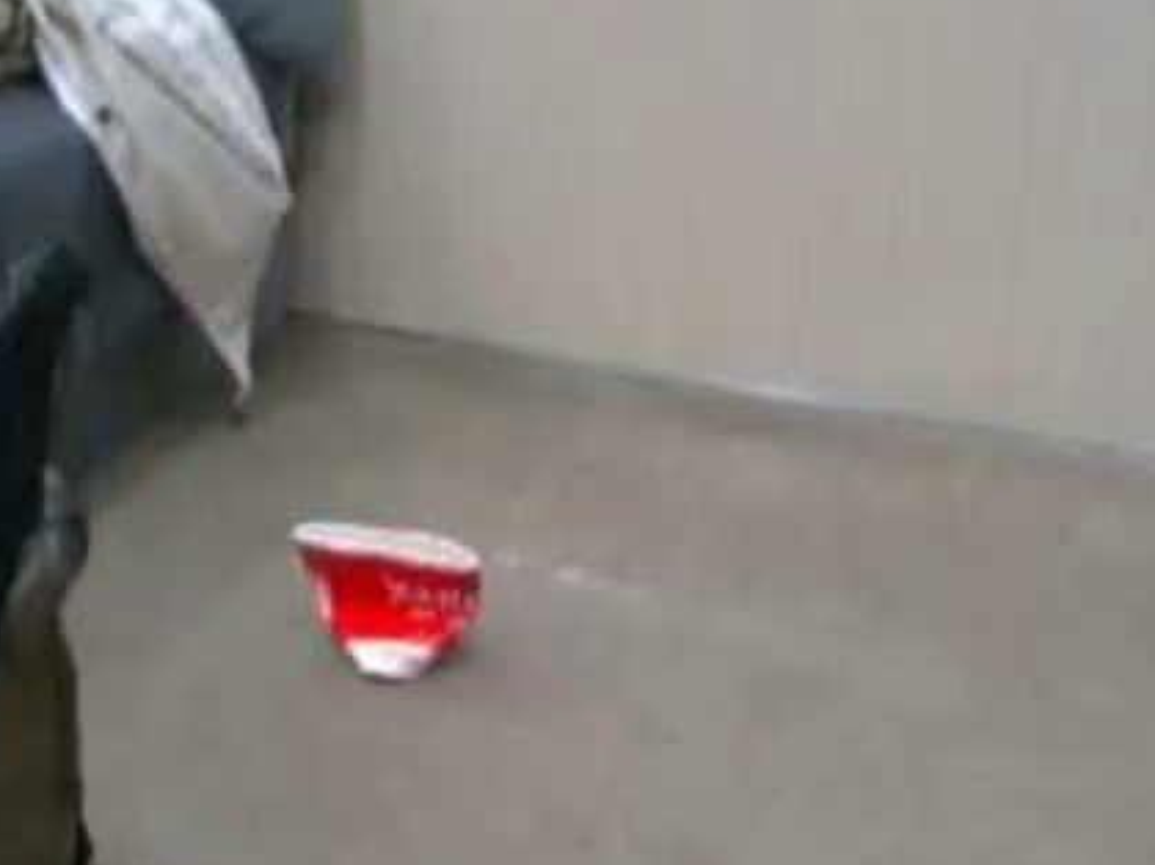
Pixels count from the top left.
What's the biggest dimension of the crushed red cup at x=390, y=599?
133 mm
